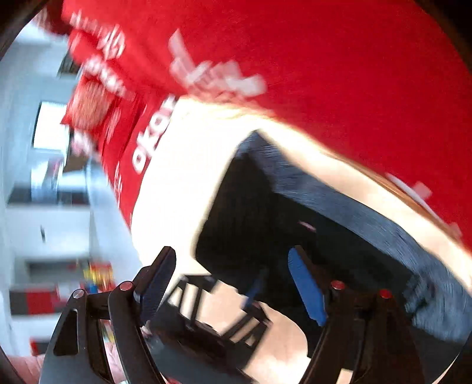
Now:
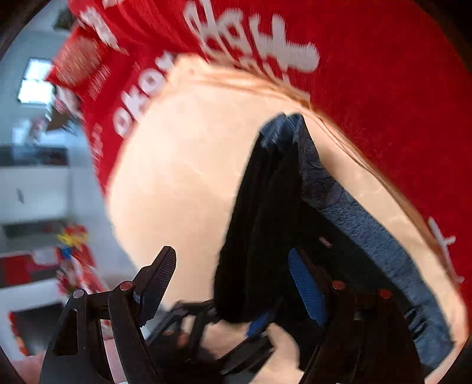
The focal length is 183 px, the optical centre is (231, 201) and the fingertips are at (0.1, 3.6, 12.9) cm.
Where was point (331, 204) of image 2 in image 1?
[305, 193]
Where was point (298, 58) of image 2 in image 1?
[253, 86]
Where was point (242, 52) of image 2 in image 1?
[218, 90]
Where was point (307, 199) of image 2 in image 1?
[282, 192]
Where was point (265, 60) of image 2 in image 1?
[234, 93]
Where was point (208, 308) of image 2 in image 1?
[207, 277]
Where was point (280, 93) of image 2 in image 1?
[256, 115]
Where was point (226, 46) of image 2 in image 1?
[206, 87]
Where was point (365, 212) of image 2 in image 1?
[337, 193]
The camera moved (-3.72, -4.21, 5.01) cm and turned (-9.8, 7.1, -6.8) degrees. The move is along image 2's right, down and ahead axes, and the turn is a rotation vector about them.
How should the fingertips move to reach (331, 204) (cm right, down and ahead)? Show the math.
In image 1: (305, 193)
Lens distortion: too large to triangulate
Depth ≈ 17.6 cm
Right of the camera ≈ 10.8 cm
Down from the camera ≈ 0.4 cm
From the fingertips = (right, down, depth) − fingertips = (10.8, 0.4, 17.6) − (0.1, 3.6, 12.9) = (10.7, -3.2, 4.7) cm
Would closing now pinch that exact spot? no
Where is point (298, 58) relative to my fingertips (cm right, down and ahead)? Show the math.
In image 1: (253, 86)
Lens distortion: too large to triangulate
Depth ≈ 11.0 cm
Right of the camera ≈ 5.6 cm
Down from the camera ≈ -11.9 cm
From the fingertips = (right, down, depth) − fingertips = (5.6, -11.9, 11.0) − (0.1, 3.6, 12.9) = (5.5, -15.5, -1.9) cm
Would closing now pinch that exact spot? no
